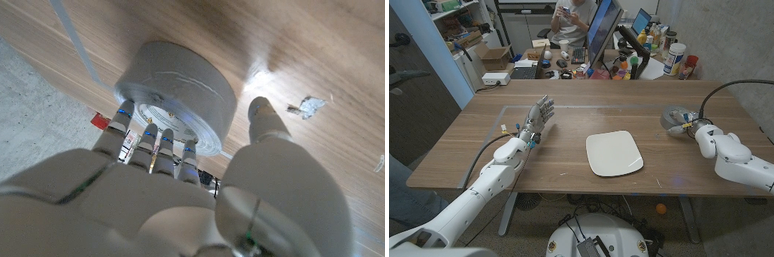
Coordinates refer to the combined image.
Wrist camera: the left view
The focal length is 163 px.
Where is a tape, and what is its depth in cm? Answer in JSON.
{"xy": [180, 88], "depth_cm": 14.0}
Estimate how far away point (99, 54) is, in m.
0.23
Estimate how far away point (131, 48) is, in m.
0.18
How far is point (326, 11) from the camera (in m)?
0.09
